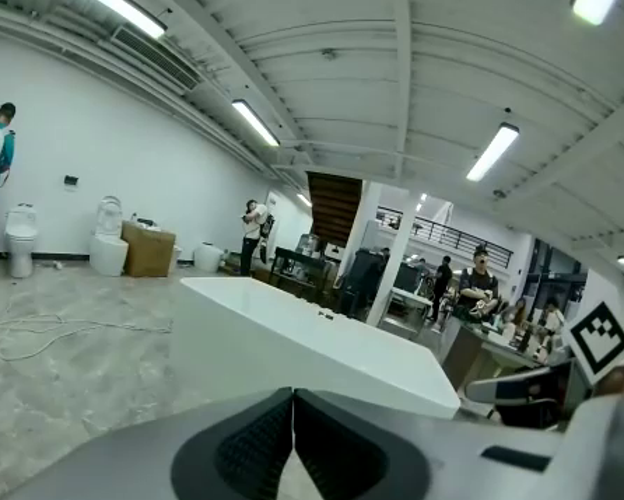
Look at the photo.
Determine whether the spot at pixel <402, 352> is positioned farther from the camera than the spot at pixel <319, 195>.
nope
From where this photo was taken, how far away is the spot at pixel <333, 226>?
5.91 m
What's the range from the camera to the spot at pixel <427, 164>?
3.42 m
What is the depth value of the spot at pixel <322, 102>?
2.76 m
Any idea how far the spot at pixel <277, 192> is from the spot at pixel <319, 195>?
1.62 m
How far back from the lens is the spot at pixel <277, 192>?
6.47 m
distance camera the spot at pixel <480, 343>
1.28 m
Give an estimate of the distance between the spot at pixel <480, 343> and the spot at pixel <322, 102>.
3.29 m
